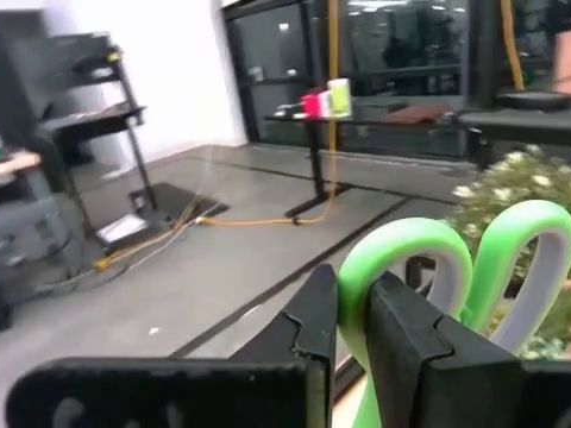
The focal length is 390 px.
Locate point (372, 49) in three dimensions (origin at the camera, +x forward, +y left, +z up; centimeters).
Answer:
(363.4, -84.0, 157.5)

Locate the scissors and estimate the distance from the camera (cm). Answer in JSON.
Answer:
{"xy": [489, 262], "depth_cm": 10.6}

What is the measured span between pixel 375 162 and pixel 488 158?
2.878 meters

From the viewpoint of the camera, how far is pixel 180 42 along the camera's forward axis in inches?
171.26

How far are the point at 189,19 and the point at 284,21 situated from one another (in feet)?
3.580

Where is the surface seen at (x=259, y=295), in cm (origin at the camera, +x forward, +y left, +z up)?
(205.6, 13.1, -43.3)

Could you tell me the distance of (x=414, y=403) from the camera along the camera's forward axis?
59mm

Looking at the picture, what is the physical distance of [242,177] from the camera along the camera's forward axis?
13.174ft

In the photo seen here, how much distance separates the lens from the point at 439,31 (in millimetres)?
3187

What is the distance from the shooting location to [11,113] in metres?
2.403

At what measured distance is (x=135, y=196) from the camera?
3.365 meters

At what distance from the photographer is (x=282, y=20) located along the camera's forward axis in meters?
4.061

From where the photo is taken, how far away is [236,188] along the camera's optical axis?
375.9cm

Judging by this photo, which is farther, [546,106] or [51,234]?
[51,234]

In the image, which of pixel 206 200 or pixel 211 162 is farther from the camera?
pixel 211 162

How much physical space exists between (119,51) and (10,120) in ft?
2.502

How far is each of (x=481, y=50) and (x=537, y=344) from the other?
2.841ft

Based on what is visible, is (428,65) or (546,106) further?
(428,65)
